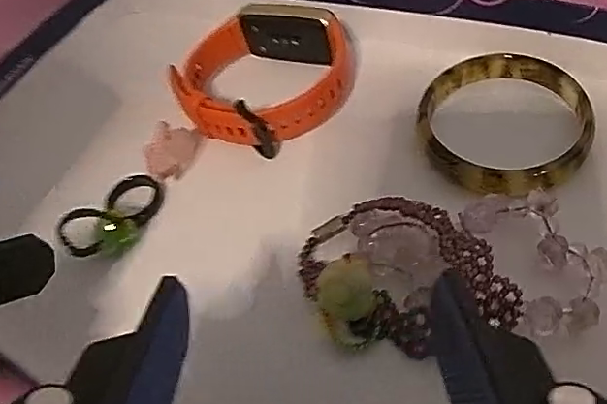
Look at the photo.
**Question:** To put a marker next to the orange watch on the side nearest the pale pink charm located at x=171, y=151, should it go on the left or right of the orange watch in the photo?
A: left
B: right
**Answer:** A: left

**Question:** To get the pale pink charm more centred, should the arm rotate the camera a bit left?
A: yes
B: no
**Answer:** A: yes

